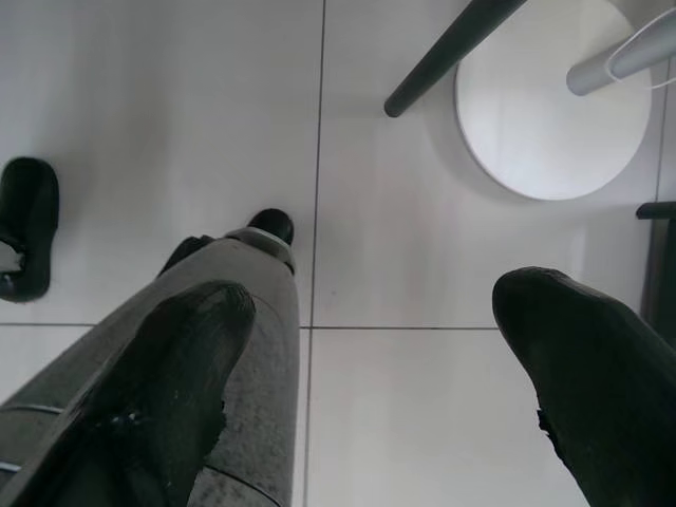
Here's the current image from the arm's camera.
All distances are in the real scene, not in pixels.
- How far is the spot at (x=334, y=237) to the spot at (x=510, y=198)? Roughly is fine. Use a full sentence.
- The estimated distance from the spot at (x=510, y=198) to the spot at (x=334, y=237) is 27 centimeters.
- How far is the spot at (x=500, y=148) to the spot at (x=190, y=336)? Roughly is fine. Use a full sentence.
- The estimated distance from the spot at (x=190, y=336) to the spot at (x=500, y=148) is 59 centimeters.
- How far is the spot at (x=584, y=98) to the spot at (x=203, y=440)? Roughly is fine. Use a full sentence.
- The estimated distance from the spot at (x=203, y=440) to the spot at (x=584, y=98) is 67 centimeters.
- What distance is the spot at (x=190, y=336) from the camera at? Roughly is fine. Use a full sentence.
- The distance from the camera to the spot at (x=190, y=336) is 7 centimeters.
